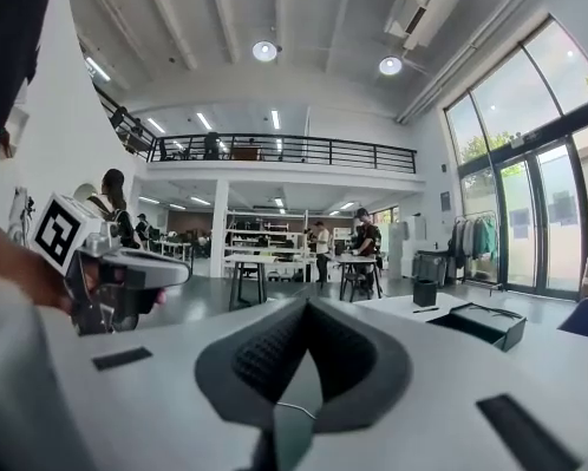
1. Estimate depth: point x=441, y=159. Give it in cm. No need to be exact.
Somewhere near 342 cm.
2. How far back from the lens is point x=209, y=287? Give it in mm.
About 3487 mm.
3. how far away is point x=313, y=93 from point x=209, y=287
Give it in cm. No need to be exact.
About 583 cm apart.
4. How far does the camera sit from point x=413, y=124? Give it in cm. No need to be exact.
It's about 423 cm away.
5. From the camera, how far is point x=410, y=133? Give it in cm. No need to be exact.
About 449 cm from the camera.
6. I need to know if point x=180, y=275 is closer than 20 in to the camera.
Yep.
